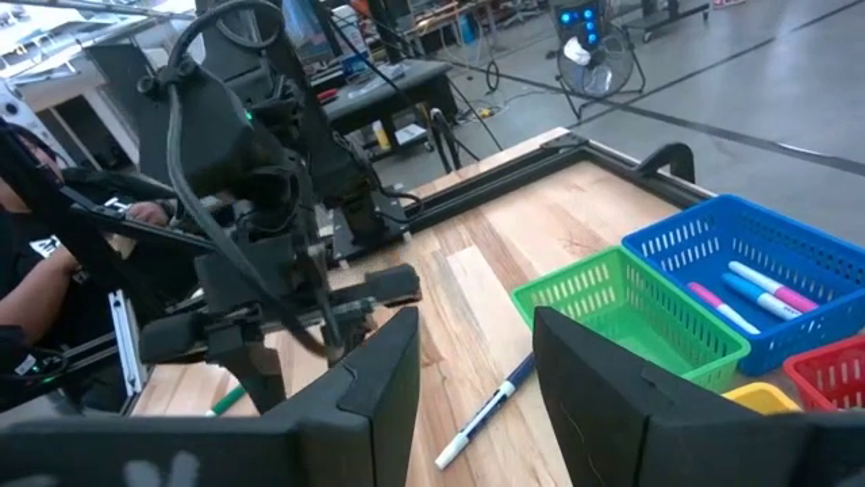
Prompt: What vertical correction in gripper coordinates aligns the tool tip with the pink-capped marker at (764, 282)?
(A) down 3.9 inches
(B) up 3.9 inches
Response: (A) down 3.9 inches

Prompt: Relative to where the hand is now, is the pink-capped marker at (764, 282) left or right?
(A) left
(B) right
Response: (B) right

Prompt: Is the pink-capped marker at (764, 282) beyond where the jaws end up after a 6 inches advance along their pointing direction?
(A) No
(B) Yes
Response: (B) Yes

